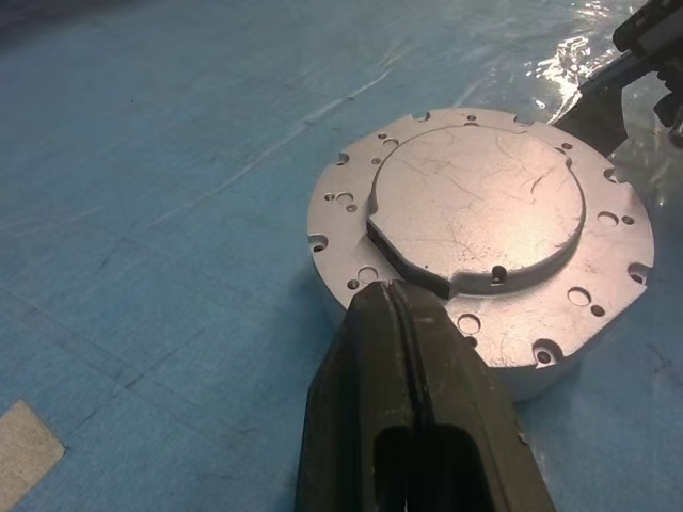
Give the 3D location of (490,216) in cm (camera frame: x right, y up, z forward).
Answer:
(3.9, 1.1, 11.2)

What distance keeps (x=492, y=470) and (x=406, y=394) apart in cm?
1.5

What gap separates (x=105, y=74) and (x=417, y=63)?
0.652ft

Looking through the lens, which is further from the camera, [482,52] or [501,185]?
[482,52]

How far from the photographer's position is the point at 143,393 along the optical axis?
120mm

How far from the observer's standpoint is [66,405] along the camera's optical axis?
11.8cm

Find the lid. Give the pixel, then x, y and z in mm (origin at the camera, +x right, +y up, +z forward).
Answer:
[480,228], at (35, 7, 109)

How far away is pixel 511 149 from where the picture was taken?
0.423 feet

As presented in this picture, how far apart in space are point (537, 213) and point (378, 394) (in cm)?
7.5

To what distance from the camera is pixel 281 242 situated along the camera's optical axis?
163 mm

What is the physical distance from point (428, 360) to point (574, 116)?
0.169 meters

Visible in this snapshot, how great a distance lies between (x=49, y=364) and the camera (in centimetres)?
12.7

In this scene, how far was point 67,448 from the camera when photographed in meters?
0.111

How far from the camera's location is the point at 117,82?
0.254 meters

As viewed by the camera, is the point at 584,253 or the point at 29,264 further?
the point at 29,264

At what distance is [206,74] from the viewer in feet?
0.853

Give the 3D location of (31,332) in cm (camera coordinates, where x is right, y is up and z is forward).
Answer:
(-10.2, -2.5, 13.4)

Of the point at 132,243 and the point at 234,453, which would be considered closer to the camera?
the point at 234,453
